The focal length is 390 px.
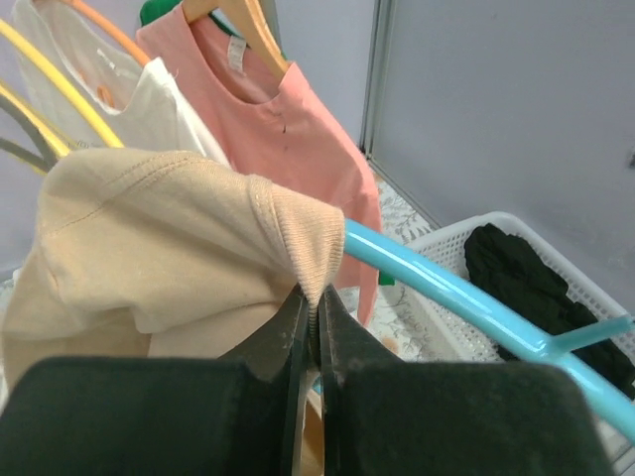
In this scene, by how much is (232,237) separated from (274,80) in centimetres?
33.3

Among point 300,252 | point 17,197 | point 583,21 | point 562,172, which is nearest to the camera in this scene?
point 300,252

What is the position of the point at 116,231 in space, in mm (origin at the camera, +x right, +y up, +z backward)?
(-74, 4, -139)

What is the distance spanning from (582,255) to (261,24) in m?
0.58

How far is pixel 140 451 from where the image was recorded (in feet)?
0.10

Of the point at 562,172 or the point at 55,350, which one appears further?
the point at 562,172

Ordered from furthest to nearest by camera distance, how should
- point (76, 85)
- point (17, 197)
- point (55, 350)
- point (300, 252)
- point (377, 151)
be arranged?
point (377, 151) > point (17, 197) > point (76, 85) > point (55, 350) > point (300, 252)

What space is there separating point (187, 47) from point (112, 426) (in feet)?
1.75

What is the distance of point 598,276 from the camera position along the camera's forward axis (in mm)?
596

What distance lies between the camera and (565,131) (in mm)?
560

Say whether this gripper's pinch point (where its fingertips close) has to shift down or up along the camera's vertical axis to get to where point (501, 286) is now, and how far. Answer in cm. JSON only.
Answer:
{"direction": "down", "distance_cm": 5.0}

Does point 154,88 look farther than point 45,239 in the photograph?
Yes

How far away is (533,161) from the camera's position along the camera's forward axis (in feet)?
2.04

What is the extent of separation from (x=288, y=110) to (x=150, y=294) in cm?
30.7

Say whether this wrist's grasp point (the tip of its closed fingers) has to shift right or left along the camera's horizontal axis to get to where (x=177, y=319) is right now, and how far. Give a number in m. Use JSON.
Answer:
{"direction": "left", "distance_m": 0.053}

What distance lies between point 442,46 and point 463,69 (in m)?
0.06

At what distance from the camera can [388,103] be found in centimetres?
87.7

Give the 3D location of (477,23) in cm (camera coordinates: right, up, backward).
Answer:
(25.3, 35.4, -61.2)

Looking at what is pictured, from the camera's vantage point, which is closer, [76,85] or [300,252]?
[300,252]

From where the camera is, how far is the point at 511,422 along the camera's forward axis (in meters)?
0.03

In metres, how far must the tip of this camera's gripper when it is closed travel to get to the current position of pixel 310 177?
0.31

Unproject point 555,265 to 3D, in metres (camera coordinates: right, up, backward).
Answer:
(0.382, -0.036, -0.620)

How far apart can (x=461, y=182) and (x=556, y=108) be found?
23.7 centimetres

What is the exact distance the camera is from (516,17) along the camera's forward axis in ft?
1.82

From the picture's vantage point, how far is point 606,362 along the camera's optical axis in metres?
0.52

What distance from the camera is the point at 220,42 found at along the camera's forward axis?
1.480ft

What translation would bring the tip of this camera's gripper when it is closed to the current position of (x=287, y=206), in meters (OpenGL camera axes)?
(-0.007, 0.030, 0.026)
